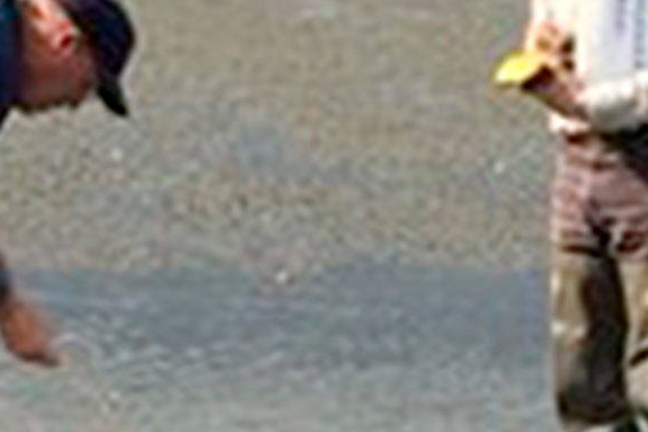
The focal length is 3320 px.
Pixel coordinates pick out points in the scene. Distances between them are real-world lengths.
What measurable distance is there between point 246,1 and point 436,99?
714 cm

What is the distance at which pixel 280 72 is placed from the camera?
805 inches

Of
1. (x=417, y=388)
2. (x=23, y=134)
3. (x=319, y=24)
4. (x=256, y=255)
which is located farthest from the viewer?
(x=319, y=24)

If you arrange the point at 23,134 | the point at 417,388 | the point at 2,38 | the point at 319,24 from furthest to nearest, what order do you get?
the point at 319,24 → the point at 23,134 → the point at 417,388 → the point at 2,38

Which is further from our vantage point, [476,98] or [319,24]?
[319,24]

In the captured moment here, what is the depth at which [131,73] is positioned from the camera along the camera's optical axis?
801 inches

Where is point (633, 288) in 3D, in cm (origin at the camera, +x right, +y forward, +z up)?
(73, 790, -17)

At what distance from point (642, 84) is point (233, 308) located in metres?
4.44

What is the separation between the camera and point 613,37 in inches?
310

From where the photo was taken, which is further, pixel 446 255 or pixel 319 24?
pixel 319 24

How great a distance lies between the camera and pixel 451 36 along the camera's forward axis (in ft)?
75.7

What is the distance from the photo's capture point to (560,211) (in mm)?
8119

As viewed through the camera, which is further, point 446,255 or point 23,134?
point 23,134

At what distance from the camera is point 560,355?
26.7 ft

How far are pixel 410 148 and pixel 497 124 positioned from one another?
3.43 ft

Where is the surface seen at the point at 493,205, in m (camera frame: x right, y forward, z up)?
(0.75, 14.89, 0.05)

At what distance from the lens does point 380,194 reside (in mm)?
15231

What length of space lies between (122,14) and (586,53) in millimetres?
1264

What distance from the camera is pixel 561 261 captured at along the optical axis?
8126 mm

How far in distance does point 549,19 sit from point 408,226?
20.3 ft

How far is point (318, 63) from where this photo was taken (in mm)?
21065

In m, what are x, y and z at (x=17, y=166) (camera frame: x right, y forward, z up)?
(-1.46, 15.80, 0.24)

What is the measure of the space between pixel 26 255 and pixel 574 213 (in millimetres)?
5540
